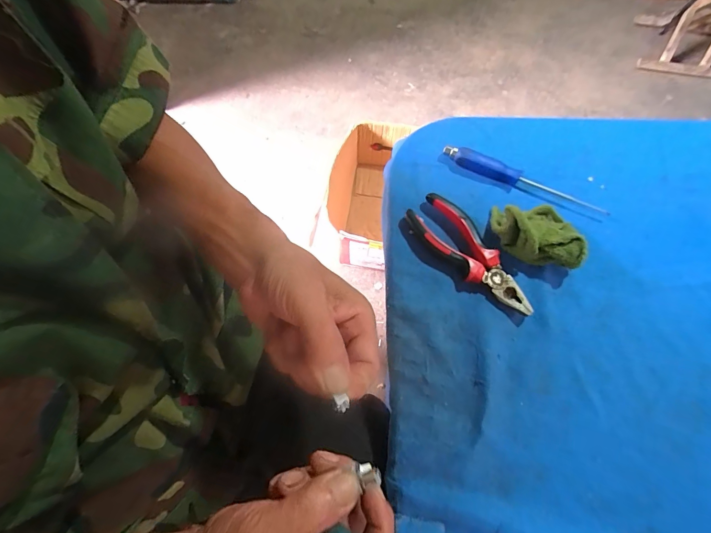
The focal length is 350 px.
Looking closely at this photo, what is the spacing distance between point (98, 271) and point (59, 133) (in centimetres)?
10.2

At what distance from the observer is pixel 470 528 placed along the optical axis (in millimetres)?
298

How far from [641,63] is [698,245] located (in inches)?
54.75

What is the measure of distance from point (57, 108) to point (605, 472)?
51.2 cm

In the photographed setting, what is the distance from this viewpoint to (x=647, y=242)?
0.390m

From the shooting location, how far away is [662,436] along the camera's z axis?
321 mm

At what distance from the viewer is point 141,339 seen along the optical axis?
0.267 metres

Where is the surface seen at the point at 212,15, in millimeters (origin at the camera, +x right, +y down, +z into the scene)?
(-573, -1004, 1394)

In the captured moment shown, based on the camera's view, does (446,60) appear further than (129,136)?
Yes

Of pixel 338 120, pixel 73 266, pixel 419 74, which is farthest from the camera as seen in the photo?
pixel 419 74

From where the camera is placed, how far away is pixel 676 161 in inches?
16.70

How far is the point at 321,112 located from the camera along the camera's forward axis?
1.229 metres

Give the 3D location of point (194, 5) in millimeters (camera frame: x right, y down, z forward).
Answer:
(-641, -1041, 1392)

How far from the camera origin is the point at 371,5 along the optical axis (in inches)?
55.18

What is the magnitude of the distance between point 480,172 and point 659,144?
225mm

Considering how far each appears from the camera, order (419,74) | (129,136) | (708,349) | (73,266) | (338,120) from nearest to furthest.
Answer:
1. (73,266)
2. (129,136)
3. (708,349)
4. (338,120)
5. (419,74)

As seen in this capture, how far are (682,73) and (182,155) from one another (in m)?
1.815

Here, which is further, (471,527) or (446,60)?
(446,60)

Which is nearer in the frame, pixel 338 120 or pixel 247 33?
pixel 338 120

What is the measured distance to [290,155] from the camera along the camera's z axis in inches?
48.71

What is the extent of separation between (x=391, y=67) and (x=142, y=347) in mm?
1397

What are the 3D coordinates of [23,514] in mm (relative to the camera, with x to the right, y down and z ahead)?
(-238, 178, 248)

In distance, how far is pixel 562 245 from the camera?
0.351 meters
